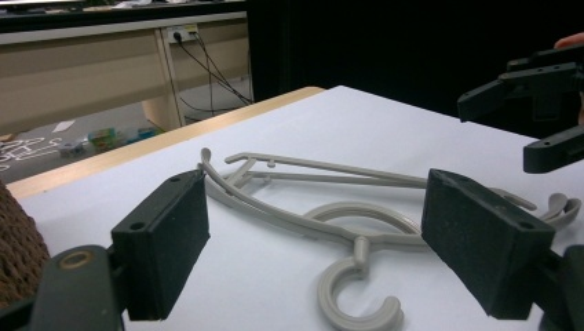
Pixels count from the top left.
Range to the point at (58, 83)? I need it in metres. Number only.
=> 1.304
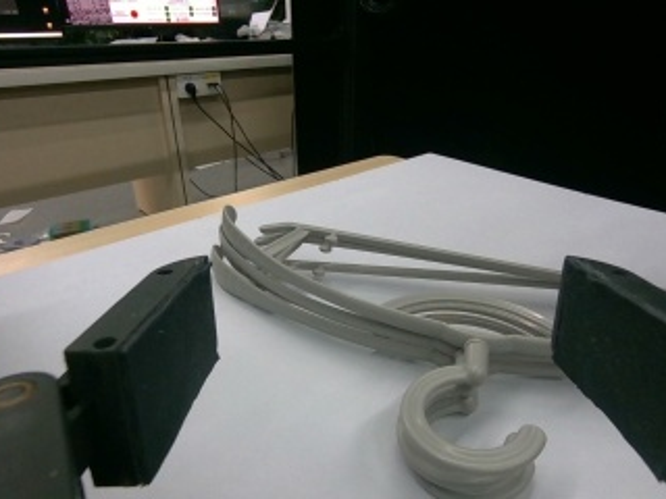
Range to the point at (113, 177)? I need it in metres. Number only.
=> 1.582
